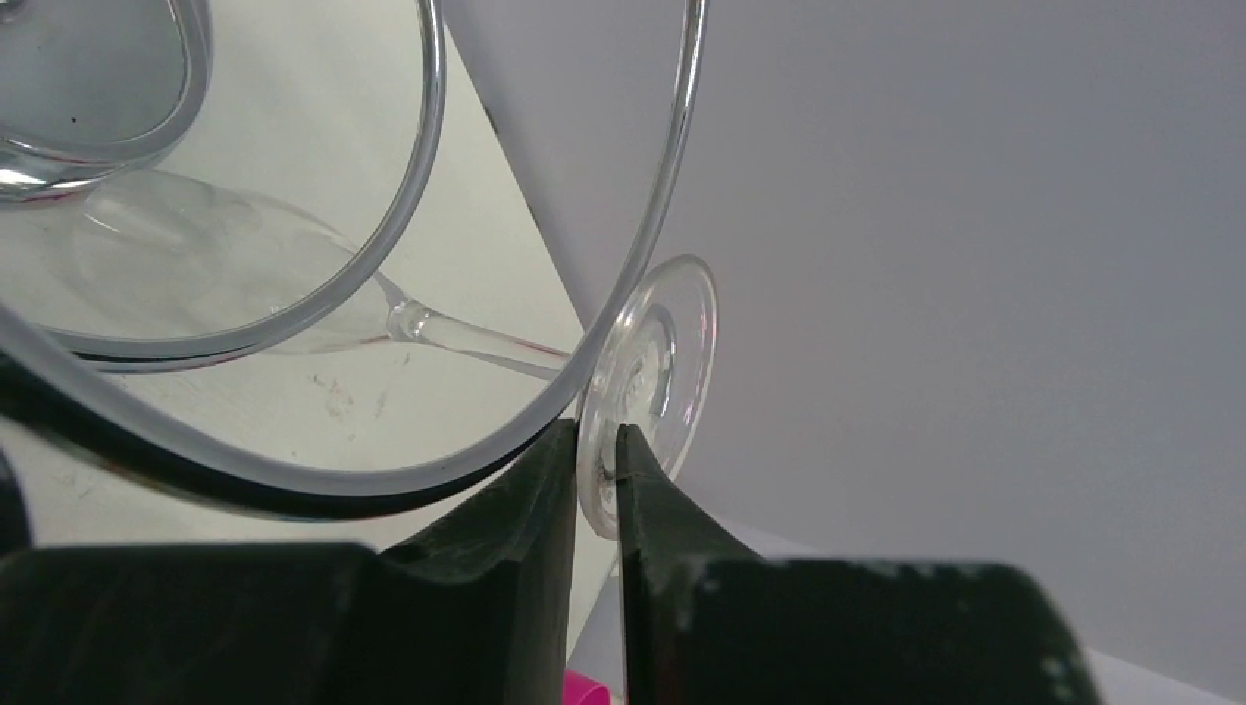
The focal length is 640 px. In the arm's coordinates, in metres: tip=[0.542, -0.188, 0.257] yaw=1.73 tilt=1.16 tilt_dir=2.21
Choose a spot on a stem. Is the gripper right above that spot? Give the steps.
Stem: pixel (426, 326)
Going straight down, the gripper lands at: (62, 283)
Offset right in the image ≈ 0.183 m
Offset up in the image ≈ -0.085 m
Image right, in the arm's axes = (cos(yaw), sin(yaw)) = (cos(1.73), sin(1.73)) = (-0.159, 0.987)
Image up, in the arm's axes = (-sin(yaw), cos(yaw)) = (-0.987, -0.159)
Move = offset right * image right + offset up * image up = 0.183 * (-0.159, 0.987) + (-0.085) * (-0.987, -0.159) = (0.055, 0.194) m
New position = tip + move = (0.542, -0.188) + (0.055, 0.194) = (0.597, 0.006) m
Length of the move = sqrt(0.055^2 + 0.194^2) = 0.202 m
Lined up (within 0.02 m)? 0.202 >= 0.02, so no
